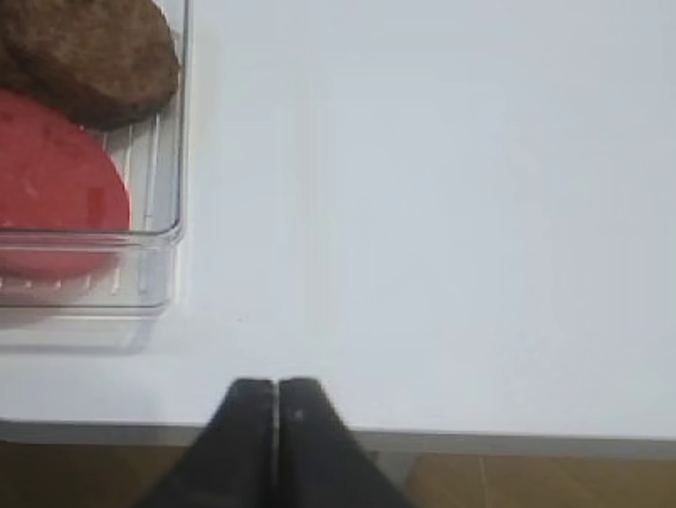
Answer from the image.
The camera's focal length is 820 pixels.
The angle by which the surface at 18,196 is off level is 37 degrees.
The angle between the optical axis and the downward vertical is 39 degrees.
